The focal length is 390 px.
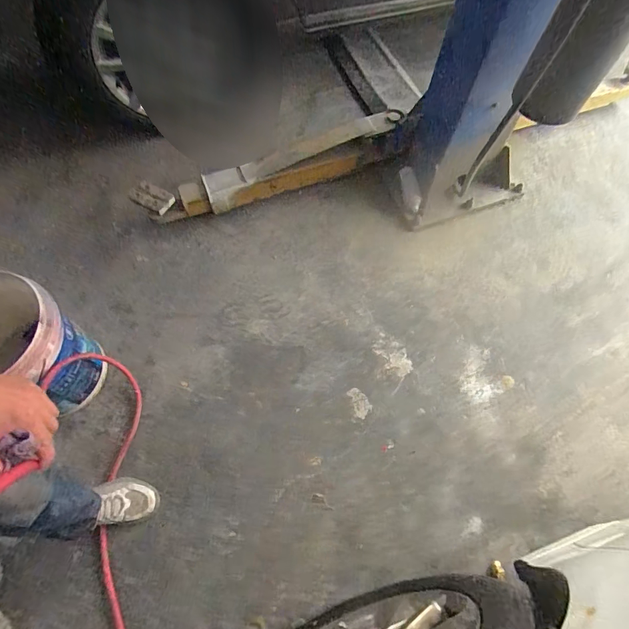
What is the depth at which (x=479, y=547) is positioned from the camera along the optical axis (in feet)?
3.387

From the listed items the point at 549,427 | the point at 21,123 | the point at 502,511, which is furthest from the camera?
the point at 21,123

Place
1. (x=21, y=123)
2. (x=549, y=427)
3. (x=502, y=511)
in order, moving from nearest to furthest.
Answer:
(x=502, y=511) → (x=549, y=427) → (x=21, y=123)

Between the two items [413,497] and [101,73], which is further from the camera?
[101,73]

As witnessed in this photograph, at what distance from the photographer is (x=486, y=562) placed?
1.014 metres

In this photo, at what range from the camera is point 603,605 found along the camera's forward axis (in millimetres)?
495

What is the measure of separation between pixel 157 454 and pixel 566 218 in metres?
1.673

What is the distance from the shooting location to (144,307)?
1.293 metres

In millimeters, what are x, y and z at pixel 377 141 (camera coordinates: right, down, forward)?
(245, -672, 1516)

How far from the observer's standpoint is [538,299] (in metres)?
1.405

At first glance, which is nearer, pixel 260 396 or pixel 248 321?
pixel 260 396

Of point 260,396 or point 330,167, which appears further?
point 330,167

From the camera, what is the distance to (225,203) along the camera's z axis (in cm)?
140.6

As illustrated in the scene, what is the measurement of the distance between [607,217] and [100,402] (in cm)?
192.5

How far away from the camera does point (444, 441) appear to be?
1.152 m

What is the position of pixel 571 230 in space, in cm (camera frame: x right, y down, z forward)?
(98.9, -32.3, 150.6)

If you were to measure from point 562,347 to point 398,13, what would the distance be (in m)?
1.532

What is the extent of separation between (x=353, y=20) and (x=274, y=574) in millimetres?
2111

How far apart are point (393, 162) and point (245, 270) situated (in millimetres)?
731

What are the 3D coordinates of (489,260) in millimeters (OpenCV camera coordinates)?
(658, -204, 1468)

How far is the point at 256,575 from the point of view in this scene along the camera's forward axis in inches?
39.36

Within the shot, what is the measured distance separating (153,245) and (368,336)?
0.846 metres

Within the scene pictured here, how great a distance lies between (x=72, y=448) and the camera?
1101 mm
